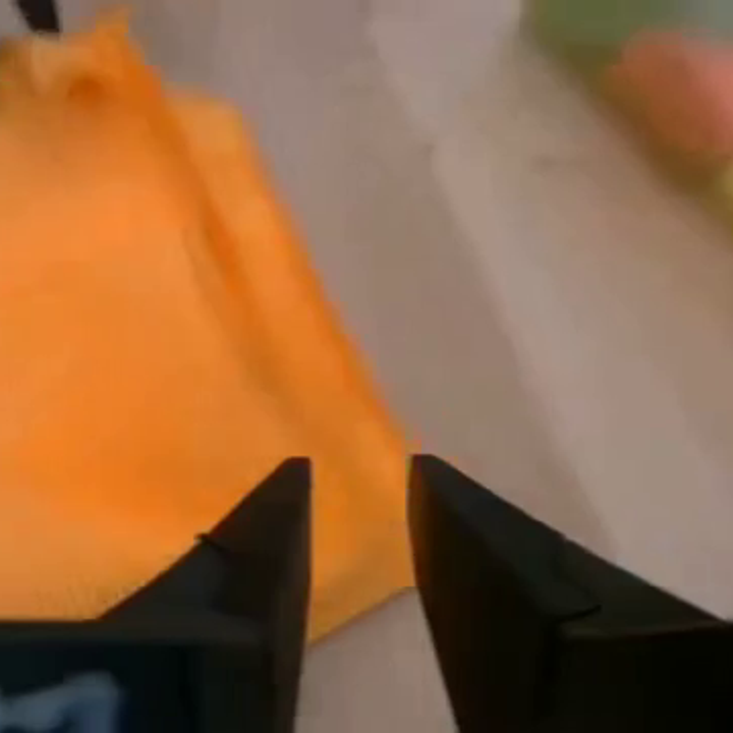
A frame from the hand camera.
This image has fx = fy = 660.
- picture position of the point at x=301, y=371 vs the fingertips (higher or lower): Higher
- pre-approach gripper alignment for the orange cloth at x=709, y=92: Right 156 millimetres / up 68 millimetres
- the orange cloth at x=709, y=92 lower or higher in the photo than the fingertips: Higher
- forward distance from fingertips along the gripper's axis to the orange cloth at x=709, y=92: 190 millimetres
